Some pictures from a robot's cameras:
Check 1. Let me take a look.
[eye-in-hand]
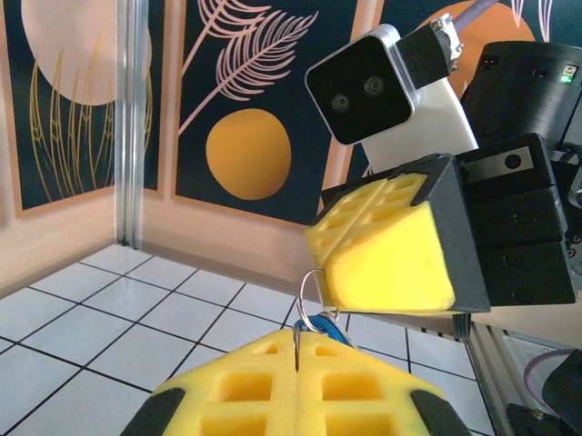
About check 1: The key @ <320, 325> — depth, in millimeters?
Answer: 105 millimeters
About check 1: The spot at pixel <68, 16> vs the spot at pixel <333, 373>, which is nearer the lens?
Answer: The spot at pixel <333, 373>
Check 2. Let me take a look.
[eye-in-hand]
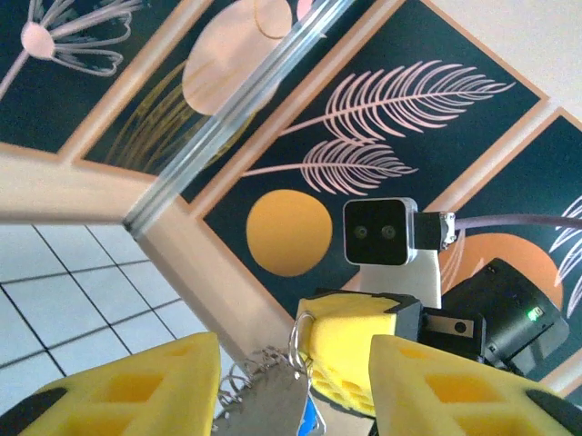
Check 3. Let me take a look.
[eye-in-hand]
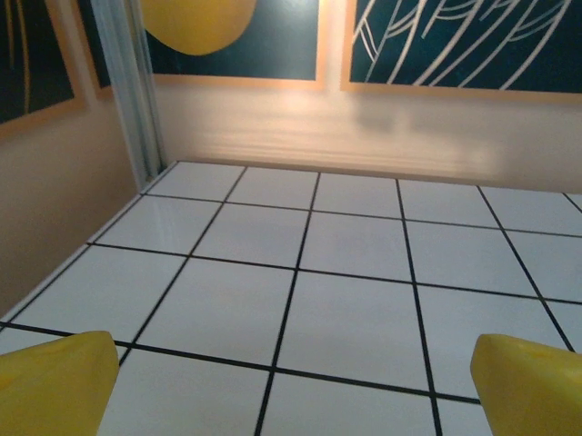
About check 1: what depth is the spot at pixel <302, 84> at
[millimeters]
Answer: 645 millimeters
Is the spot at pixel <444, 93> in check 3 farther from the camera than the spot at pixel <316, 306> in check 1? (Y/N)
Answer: N
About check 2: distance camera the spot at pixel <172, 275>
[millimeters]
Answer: 772 millimeters
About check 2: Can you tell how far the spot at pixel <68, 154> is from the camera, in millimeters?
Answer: 528 millimeters
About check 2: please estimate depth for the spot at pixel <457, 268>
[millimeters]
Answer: 659 millimeters
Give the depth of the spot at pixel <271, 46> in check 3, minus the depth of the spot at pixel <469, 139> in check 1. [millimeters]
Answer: 264 millimeters
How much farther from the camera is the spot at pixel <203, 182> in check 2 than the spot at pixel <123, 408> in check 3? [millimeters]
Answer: 568 millimeters
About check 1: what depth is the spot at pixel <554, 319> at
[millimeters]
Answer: 649 millimeters
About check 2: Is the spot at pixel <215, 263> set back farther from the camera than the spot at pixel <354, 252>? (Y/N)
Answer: Y
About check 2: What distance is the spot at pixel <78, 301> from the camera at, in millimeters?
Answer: 492 millimeters
